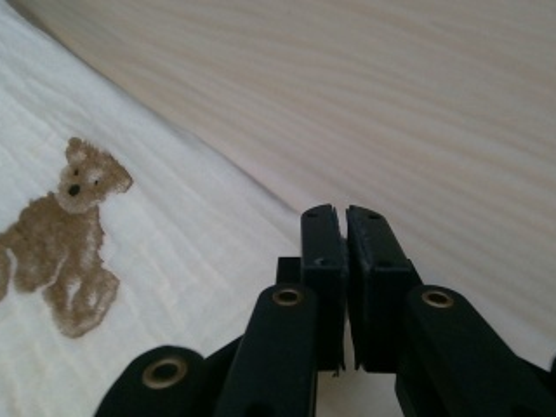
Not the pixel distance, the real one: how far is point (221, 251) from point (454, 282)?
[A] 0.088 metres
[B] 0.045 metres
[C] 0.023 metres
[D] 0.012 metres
A

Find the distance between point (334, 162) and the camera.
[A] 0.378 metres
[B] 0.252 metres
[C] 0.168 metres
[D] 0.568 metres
C

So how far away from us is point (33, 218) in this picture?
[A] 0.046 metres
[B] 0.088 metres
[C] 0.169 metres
C

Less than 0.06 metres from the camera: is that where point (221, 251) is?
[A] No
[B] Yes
A

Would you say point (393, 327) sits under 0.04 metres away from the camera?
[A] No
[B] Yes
A

